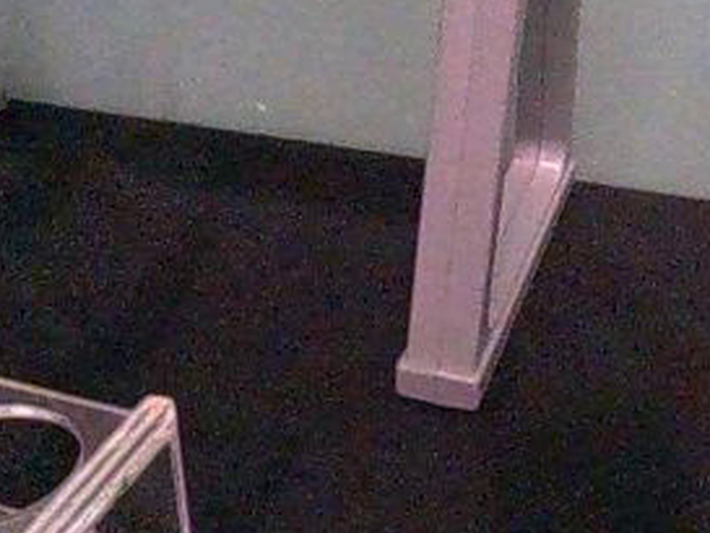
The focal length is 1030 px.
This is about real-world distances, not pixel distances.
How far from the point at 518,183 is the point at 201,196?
130 millimetres

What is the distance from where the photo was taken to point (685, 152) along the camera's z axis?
42.5 centimetres

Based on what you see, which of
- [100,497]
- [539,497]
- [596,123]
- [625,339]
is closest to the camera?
[100,497]

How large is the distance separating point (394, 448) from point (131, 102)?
28.4 centimetres

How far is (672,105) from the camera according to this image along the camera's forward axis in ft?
1.369

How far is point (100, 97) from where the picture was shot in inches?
20.15

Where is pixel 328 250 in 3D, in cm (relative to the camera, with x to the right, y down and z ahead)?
(-1.0, -0.6, 38.4)

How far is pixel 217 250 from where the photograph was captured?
384 mm

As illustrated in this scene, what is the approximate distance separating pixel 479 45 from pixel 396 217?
142 millimetres

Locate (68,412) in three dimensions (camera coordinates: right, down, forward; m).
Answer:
(-0.051, 0.026, 0.182)

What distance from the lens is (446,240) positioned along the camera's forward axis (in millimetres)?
290

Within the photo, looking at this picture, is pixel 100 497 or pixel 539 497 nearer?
pixel 100 497

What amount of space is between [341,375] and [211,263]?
3.34 inches

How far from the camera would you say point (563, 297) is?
35.6 cm

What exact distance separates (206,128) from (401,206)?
0.400 ft

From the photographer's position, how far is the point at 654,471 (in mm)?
276

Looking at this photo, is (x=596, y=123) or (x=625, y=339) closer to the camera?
(x=625, y=339)

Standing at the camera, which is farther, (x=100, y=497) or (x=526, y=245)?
(x=526, y=245)

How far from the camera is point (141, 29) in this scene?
19.19 inches

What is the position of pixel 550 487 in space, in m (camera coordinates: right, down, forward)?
(0.052, 0.059, 0.271)

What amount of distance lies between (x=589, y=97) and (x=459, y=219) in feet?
0.545

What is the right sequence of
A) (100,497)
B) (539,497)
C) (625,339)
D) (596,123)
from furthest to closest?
1. (596,123)
2. (625,339)
3. (539,497)
4. (100,497)

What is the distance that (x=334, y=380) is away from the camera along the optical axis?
312 mm
